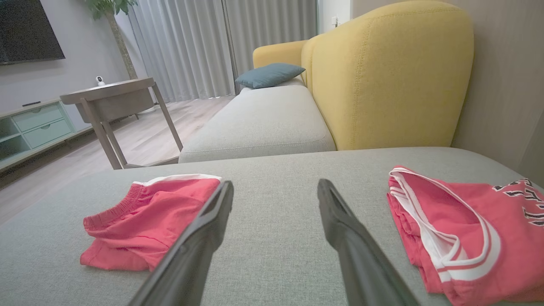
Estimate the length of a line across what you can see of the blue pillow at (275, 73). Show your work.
True span ≈ 51.5 cm
Opposite edges: (241, 84), (299, 66)
Apparent span = √((299 − 241)² + (84 − 66)²) = 61 px
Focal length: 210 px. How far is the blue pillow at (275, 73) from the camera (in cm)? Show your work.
Distance = focal length × true span / apparent span = 210 × 51.5 / 61 = 177.3 cm
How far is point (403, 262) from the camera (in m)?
0.231
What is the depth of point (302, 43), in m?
2.587
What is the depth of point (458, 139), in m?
0.569
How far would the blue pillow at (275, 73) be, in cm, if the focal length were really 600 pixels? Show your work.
Distance = focal length × true span / apparent span = 600 × 51.5 / 61 = 506.6 cm
